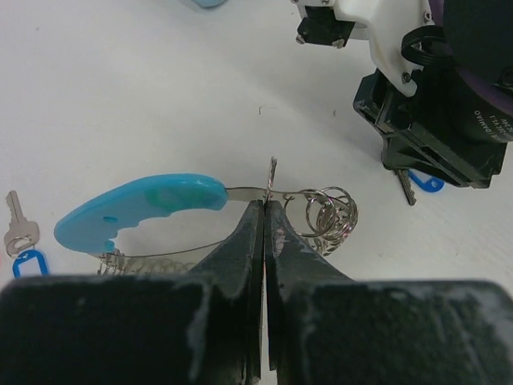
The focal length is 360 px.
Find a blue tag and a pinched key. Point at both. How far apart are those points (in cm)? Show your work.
Blue tag: at (28, 255), depth ≈ 26.6 cm
Pinched key: at (21, 235), depth ≈ 27.5 cm
Gap across the image ≈ 1.7 cm
Depth gap = 27.5 - 26.6 = 0.9 cm
Total distance = √(gap across the image² + depth gap²) = √(1.7² + 0.9²) = 1.9 cm
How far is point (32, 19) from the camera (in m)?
0.371
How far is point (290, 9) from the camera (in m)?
0.381
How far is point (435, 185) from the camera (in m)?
0.298
